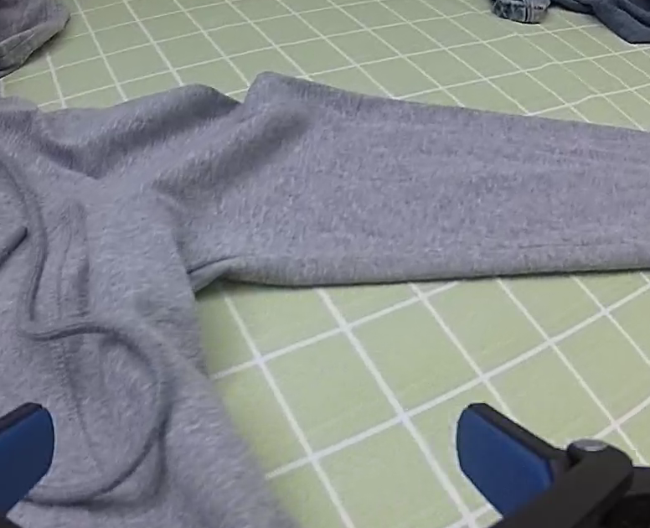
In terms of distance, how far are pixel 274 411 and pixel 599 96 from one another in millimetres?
328

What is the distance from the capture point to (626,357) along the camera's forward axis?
25.2 cm

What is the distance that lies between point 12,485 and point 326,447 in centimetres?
13.5

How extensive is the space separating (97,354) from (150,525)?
0.209ft

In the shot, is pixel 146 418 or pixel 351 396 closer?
pixel 146 418

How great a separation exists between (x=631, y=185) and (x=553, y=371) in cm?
15.1

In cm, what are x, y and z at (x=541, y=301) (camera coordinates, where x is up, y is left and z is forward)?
(-1.7, -9.9, 27.3)

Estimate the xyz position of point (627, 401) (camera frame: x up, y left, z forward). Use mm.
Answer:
(-57, -128, 236)

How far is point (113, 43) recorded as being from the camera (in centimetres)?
42.1

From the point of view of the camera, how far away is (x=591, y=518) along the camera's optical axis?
0.073 meters

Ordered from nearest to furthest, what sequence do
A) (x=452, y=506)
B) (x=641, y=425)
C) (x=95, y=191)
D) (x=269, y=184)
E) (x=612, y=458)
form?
(x=612, y=458) → (x=452, y=506) → (x=641, y=425) → (x=95, y=191) → (x=269, y=184)

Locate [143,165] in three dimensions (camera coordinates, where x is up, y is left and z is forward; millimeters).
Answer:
(52, 95, 315)

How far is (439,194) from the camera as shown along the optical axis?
1.033ft

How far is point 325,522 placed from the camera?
0.198 m

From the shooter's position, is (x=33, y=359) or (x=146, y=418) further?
(x=33, y=359)

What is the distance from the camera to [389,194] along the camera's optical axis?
1.028ft

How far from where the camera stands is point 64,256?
0.249 m

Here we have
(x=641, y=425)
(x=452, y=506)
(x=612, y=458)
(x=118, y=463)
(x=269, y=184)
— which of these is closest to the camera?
(x=612, y=458)

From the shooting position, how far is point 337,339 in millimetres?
252

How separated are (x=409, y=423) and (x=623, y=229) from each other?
166 millimetres

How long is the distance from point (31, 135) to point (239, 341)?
0.168 m

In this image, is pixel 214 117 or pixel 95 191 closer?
pixel 95 191

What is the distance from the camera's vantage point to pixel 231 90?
0.376 metres
